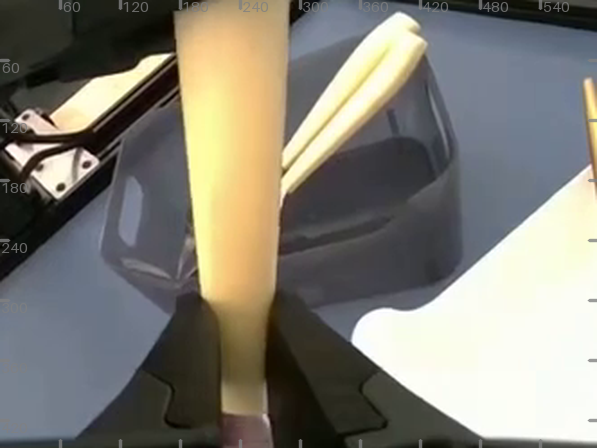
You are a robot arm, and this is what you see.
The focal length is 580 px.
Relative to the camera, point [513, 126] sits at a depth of 39.3 cm.
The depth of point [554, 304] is 28.5 cm.
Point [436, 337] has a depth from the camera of 26.0 cm.
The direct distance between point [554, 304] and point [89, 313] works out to 29.7 cm.
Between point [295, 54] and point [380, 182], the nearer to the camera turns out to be point [380, 182].
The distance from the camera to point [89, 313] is 41.4 cm.
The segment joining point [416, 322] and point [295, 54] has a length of 34.3 cm.
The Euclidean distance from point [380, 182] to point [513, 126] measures 8.6 cm.
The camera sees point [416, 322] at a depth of 25.2 cm.
